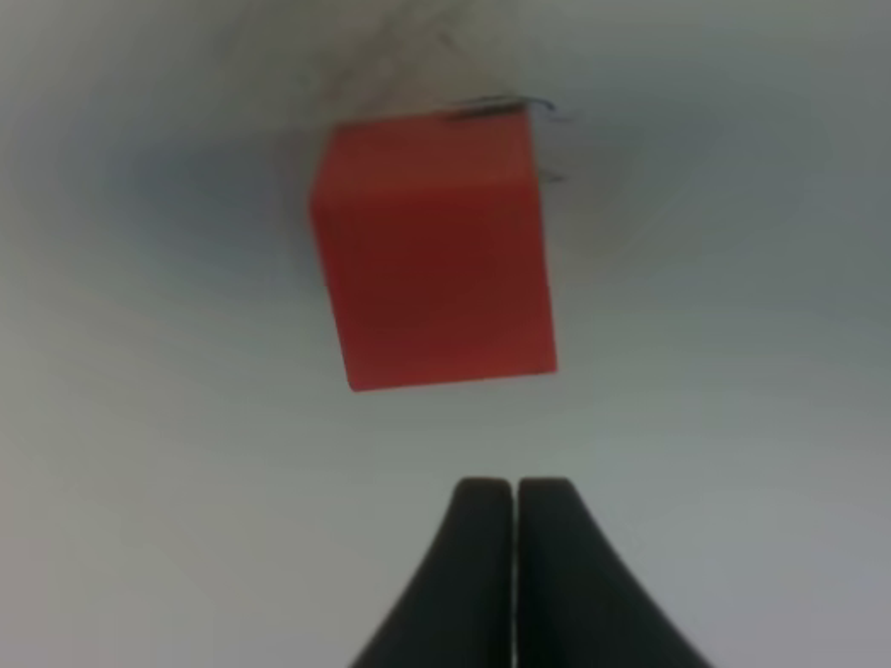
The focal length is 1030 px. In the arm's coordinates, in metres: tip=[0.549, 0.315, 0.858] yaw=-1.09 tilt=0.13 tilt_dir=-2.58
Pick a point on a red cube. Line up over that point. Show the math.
Red cube: at (425, 203)
Spot straight below the gripper: (506, 246)
Gap right in the image ≈ -0.014 m
Gap up in the image ≈ 0.008 m
Image right, in the arm's axes = (cos(yaw), sin(yaw)) = (cos(-1.09), sin(-1.09)) = (0.462, -0.887)
Image up, in the arm's axes = (-sin(yaw), cos(yaw)) = (0.887, 0.462)
Move = gap right × image right + gap up × image up = -0.014 × (0.462, -0.887) + 0.008 × (0.887, 0.462) = (0.001, 0.016) m
New position = tip + move = (0.549, 0.315) + (0.001, 0.016) = (0.550, 0.331) m
Length of the move = √(0.001² + 0.016²) = 0.016 m
Lined up already (within 0.02 m)? 0.016 < 0.02, so yes
